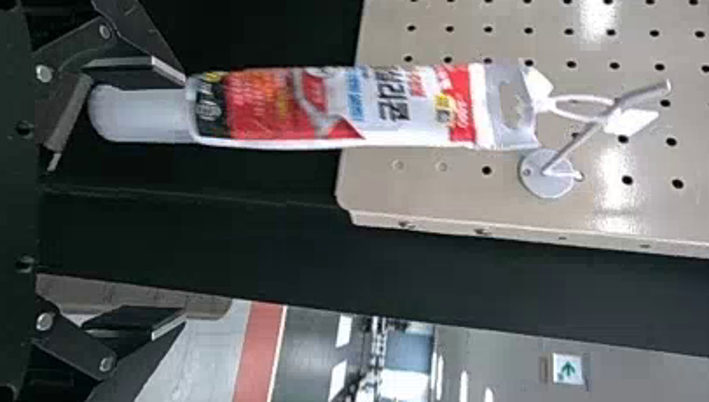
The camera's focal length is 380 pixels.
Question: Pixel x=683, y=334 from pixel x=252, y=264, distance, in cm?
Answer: 30.0

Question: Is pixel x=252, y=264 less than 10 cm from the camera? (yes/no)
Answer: no

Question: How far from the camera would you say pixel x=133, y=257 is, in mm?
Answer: 303

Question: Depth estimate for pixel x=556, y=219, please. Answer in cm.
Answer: 23.6

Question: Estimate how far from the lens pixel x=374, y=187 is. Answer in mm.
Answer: 255

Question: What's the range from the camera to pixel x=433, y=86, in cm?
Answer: 18.0

